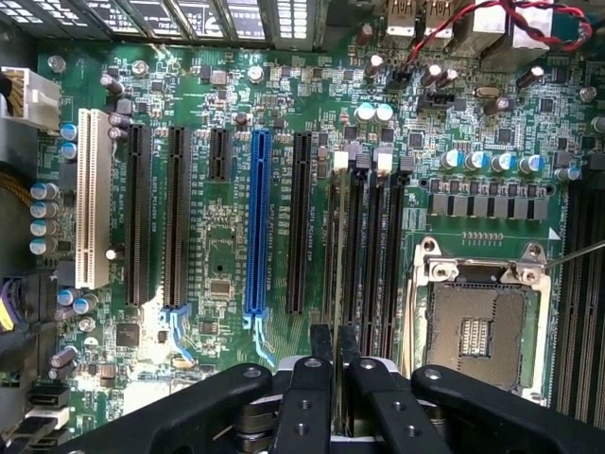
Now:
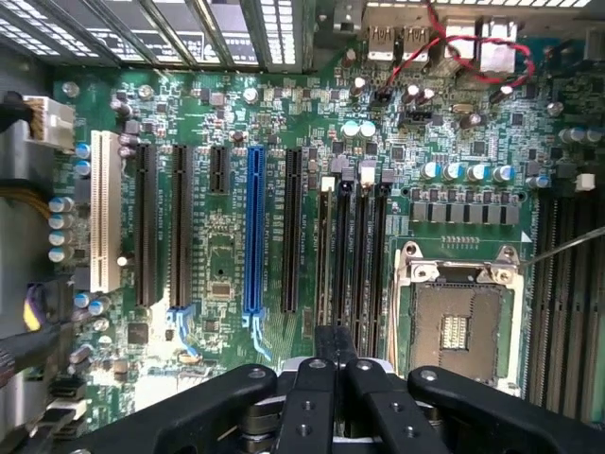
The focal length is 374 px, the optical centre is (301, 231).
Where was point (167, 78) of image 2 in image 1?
[164, 54]
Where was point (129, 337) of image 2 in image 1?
[117, 338]
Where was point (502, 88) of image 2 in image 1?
[532, 69]
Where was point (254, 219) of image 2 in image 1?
[258, 210]
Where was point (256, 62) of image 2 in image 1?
[263, 37]
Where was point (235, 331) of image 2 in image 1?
[235, 333]
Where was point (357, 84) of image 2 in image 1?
[374, 62]
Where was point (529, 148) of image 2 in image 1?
[559, 136]
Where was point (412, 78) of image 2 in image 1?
[433, 58]
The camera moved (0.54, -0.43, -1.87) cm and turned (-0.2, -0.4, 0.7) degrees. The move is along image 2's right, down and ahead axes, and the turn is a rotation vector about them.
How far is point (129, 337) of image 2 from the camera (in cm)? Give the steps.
In image 1: (117, 338)
Lens distortion: small
Corrected for the turn = (117, 338) rotated by (0.2, 0.4, -0.7) degrees = (122, 338)
Parallax in x = 122 - 129 = -7 px, too small to triangulate
Depth ≈ 21.0 cm
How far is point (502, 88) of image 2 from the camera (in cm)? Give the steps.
In image 1: (532, 69)
Lens distortion: small
Corrected for the turn = (532, 69) rotated by (0.2, 0.4, -0.7) degrees = (534, 64)
Parallax in x = 534 - 502 = 32 px
Pixels from centre = 534 - 301 = 233 px
Depth = (focal length * move right - pixels from centre * move ahead) / parallax = (374 * 0.54 - 233 * (-1.87)) / 32 = (201.96 - (-435.71)) / 32 = 637.67 / 32 = 19.9 cm
